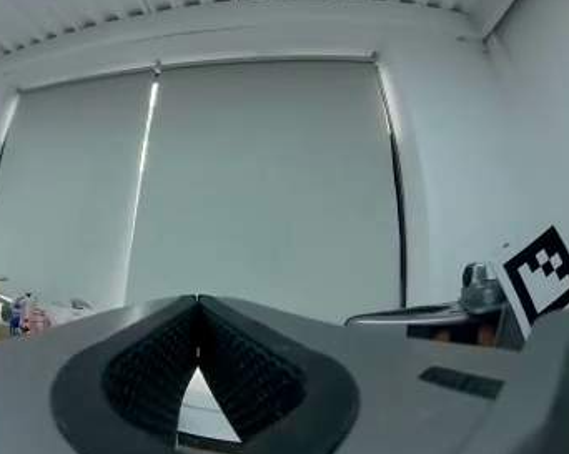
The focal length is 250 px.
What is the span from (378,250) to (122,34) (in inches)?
93.76

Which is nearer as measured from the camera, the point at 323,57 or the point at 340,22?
the point at 340,22

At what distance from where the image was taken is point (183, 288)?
1461mm

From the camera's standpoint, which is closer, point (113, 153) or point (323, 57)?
point (113, 153)

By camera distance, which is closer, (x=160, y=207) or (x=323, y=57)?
(x=160, y=207)

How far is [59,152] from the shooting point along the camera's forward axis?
1.432 meters

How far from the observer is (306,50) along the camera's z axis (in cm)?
162.2

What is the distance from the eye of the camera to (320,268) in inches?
61.32

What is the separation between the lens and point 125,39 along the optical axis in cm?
130.5

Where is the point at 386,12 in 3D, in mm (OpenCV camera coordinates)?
(877, -1462, 1487)

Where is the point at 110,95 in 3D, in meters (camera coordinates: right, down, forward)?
(-1.363, -1.052, 1.509)

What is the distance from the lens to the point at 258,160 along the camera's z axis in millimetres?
1569

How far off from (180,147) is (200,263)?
78.7 cm

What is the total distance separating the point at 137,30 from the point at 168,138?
36.88 inches

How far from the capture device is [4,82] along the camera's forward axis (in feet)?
3.902

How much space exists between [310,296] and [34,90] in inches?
122.04

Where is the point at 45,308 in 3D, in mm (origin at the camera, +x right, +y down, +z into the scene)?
(-1532, 673, 1222)

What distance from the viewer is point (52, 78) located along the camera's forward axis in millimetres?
1380

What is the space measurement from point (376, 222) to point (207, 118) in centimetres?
128.5

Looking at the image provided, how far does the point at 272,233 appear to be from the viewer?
60.73 inches

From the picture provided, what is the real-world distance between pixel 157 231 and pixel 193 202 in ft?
1.013
